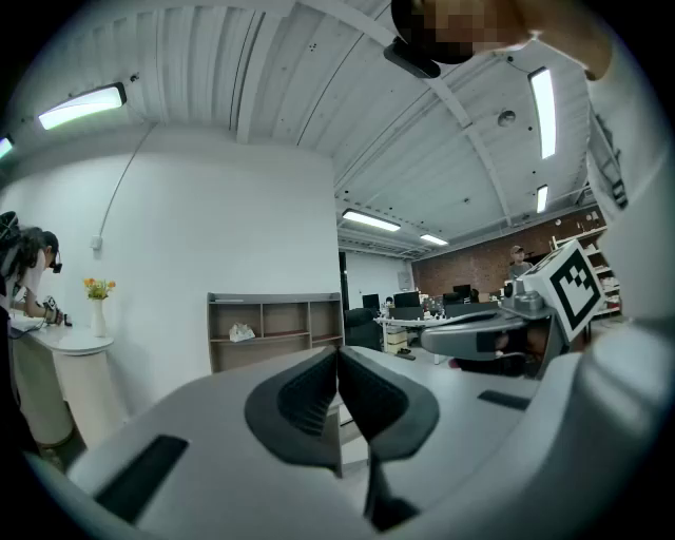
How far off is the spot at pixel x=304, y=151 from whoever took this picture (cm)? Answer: 149.2 centimeters
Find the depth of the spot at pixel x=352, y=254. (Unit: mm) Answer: 4203 millimeters
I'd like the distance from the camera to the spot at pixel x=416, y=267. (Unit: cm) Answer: 517.4 centimeters
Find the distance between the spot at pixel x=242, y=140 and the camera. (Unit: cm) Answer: 111.9 centimeters
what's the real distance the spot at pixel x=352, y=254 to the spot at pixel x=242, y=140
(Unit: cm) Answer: 345.2 centimeters
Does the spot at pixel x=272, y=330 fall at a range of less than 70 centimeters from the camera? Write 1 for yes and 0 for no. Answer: 0
